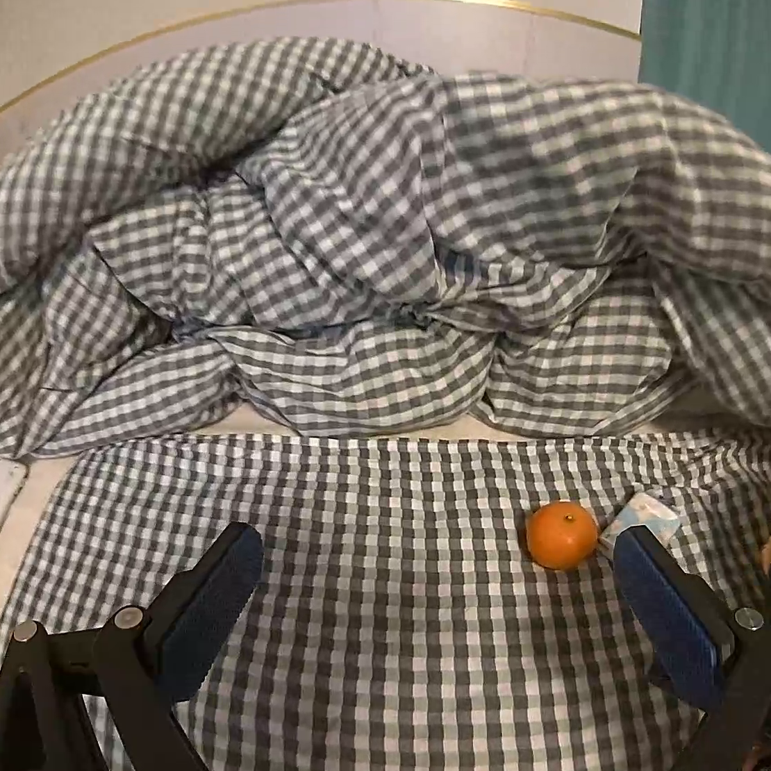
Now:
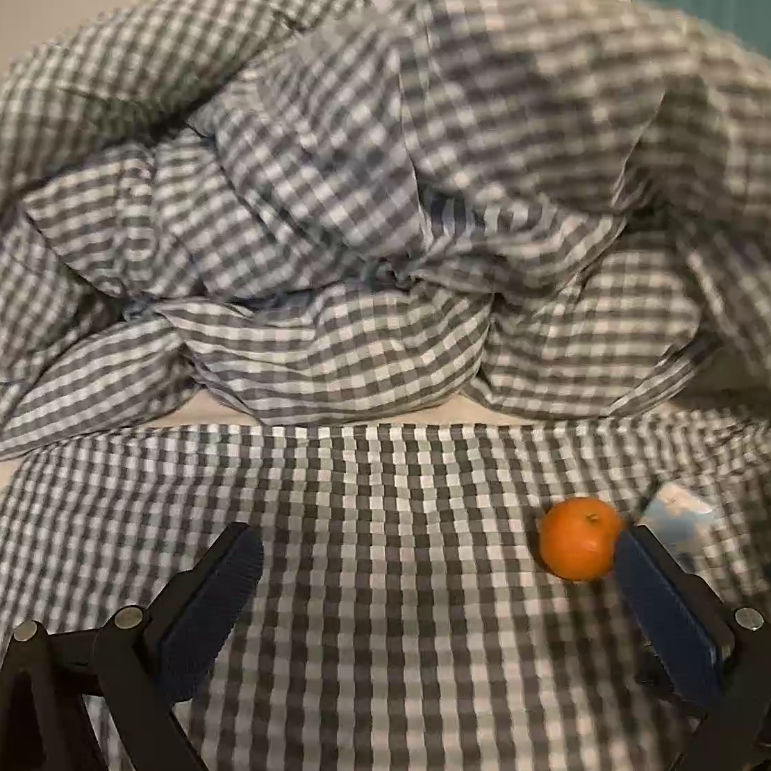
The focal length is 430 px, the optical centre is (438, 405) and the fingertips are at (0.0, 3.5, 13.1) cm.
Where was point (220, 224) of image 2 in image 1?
[269, 267]
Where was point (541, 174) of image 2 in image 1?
[536, 236]
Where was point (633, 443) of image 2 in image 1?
[614, 459]
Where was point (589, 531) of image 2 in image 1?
[566, 529]
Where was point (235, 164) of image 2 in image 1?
[282, 218]
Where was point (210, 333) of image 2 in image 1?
[258, 357]
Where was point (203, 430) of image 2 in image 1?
[249, 438]
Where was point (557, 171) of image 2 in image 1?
[548, 233]
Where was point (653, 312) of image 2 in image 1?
[631, 348]
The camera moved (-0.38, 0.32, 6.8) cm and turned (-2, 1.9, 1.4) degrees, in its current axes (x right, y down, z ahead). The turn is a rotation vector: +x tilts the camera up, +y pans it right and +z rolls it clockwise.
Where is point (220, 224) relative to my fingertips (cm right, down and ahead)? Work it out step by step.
In image 1: (269, 267)
Lens distortion: too large to triangulate
Estimated depth ≈ 26.3 cm
Right of the camera ≈ -15.8 cm
Down from the camera ≈ -13.1 cm
From the fingertips = (right, down, depth) - fingertips = (-15.8, -13.1, 26.3) - (0.0, 3.5, 13.1) = (-15.8, -16.6, 13.2) cm
Would closing now pinch that exact spot? no
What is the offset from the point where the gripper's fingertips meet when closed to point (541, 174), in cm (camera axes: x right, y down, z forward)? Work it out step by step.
In image 1: (536, 236)
Lens distortion: too large to triangulate
Estimated depth ≈ 23.9 cm
Right of the camera ≈ 6.6 cm
Down from the camera ≈ -14.6 cm
From the fingertips = (right, down, depth) - fingertips = (6.6, -14.6, 23.9) - (0.0, 3.5, 13.1) = (6.6, -18.1, 10.8) cm
Would closing now pinch that exact spot? no
